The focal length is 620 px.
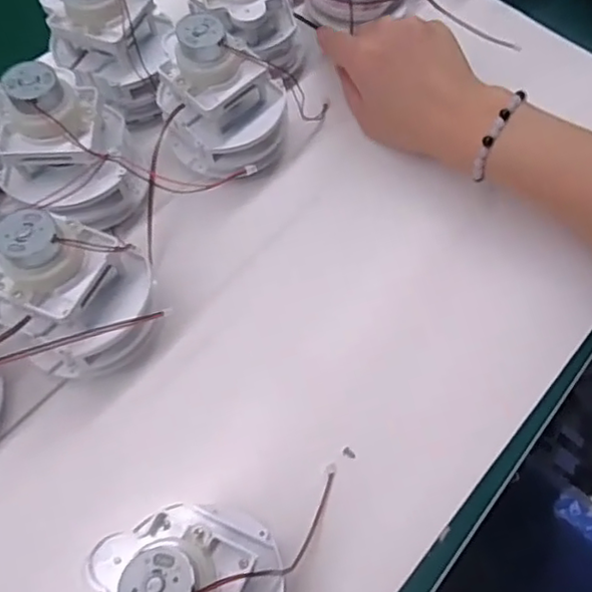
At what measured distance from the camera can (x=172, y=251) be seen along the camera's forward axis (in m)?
0.352

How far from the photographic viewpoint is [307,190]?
0.376 m

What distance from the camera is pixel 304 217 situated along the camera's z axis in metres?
0.370

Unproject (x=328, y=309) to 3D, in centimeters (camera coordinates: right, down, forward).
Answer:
(2.1, 0.7, 36.8)

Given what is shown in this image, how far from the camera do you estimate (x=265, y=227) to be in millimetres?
366

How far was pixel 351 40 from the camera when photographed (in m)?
0.349

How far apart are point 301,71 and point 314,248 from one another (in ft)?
0.419

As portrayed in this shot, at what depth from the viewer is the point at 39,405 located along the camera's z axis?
32.5 cm

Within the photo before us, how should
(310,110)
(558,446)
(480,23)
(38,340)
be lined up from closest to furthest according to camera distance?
(38,340)
(310,110)
(480,23)
(558,446)

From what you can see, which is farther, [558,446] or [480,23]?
[558,446]

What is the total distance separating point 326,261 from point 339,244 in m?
0.013

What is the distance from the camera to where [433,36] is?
13.57 inches

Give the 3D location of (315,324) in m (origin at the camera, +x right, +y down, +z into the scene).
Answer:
(0.014, 0.016, 0.366)

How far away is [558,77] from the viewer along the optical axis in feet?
1.419

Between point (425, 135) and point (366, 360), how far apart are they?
138mm

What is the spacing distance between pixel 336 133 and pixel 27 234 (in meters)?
0.195

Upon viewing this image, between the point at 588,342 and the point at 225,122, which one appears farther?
the point at 225,122

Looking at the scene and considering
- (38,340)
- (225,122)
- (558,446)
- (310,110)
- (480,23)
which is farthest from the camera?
(558,446)

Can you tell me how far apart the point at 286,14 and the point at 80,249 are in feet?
0.660

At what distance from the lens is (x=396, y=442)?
0.362m

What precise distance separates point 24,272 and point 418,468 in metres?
0.229

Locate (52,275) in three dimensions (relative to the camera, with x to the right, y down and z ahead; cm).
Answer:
(-10.1, -0.9, 28.1)

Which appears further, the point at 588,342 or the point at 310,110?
the point at 310,110
